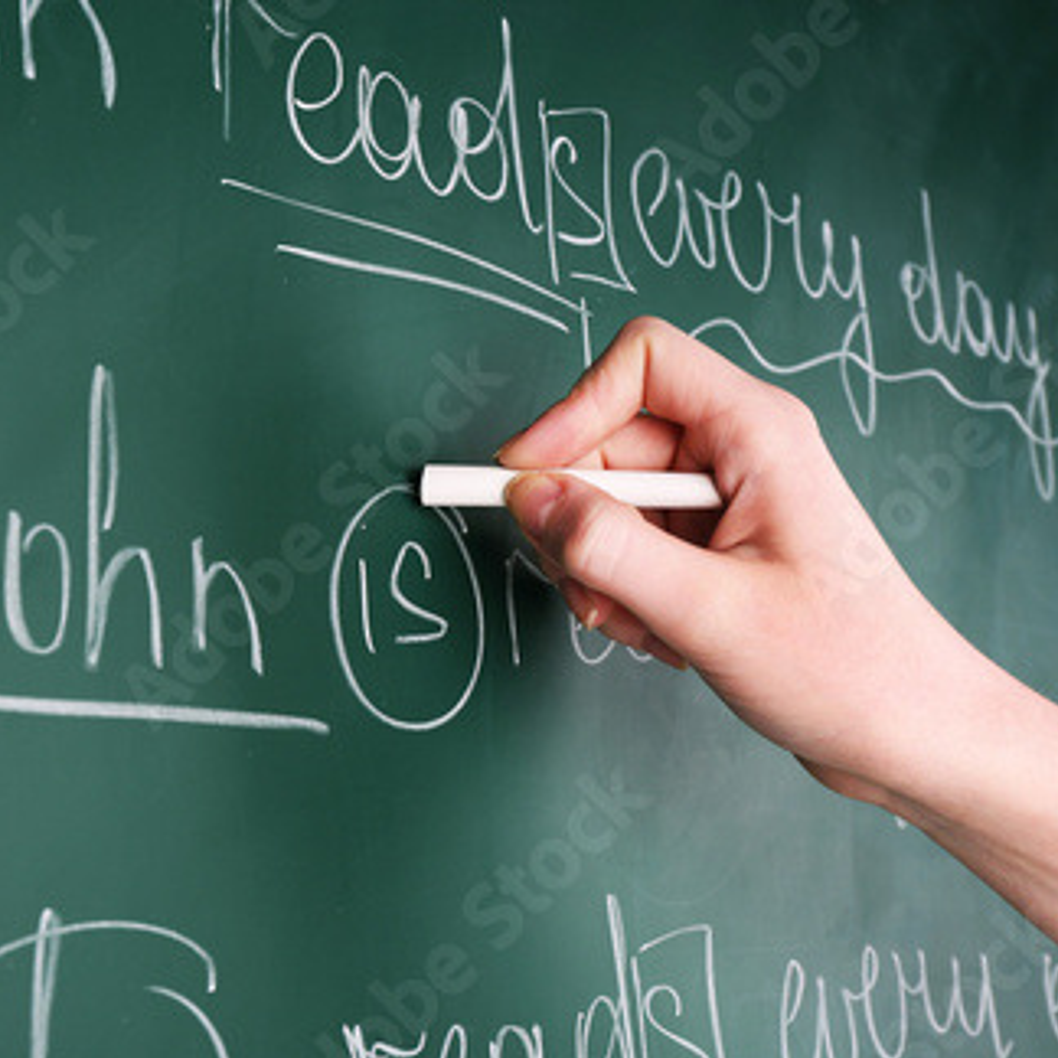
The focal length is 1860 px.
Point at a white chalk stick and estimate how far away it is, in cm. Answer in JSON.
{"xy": [612, 481], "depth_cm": 43.9}
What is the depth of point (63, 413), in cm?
41.9
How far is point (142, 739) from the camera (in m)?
0.422
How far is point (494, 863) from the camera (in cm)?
47.1
